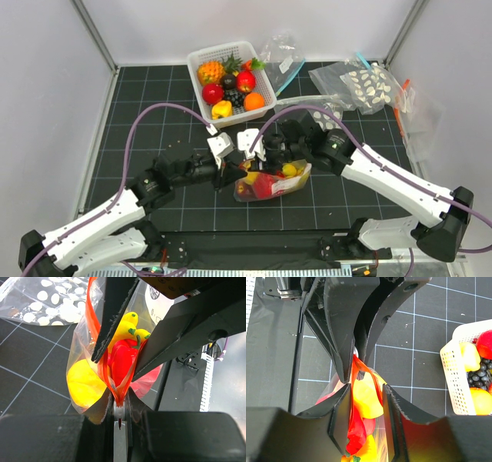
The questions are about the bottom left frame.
Could you estimate how far the spot at column 41, row 306 is from the camera?
409 millimeters
Depth estimate for the orange-red zipper at column 105, row 369, please.
130 millimeters
Depth to the red fruit at column 123, row 360, please.
195 millimeters
